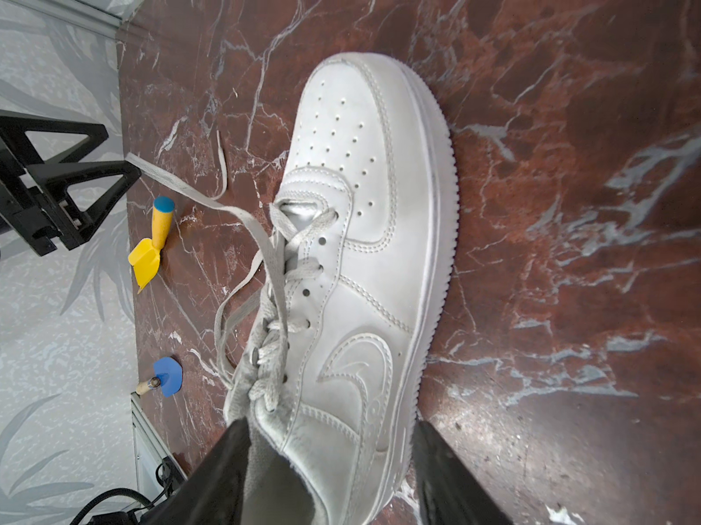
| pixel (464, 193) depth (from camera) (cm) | 17 |
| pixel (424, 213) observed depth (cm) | 15 |
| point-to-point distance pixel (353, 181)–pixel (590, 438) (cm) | 16 |
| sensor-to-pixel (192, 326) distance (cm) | 41 |
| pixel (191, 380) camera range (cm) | 43 |
